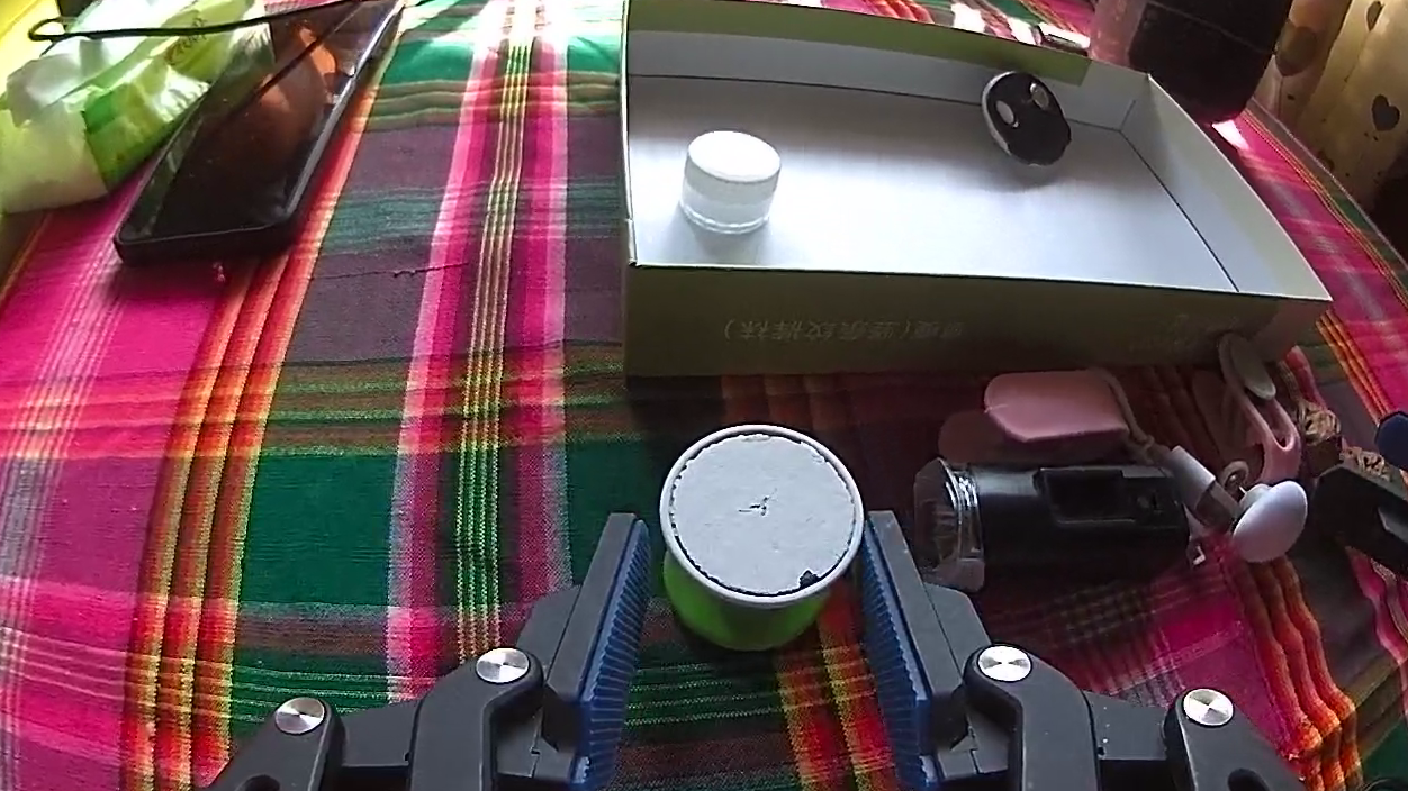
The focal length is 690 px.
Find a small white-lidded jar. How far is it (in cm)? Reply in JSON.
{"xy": [734, 172], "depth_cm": 18.4}
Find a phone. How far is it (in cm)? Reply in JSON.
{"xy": [228, 188], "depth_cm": 17.3}
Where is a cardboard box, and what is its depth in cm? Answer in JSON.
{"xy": [909, 248], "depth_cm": 20.6}
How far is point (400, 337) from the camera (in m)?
0.16
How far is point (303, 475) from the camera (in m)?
0.13
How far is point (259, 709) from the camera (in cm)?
9.8
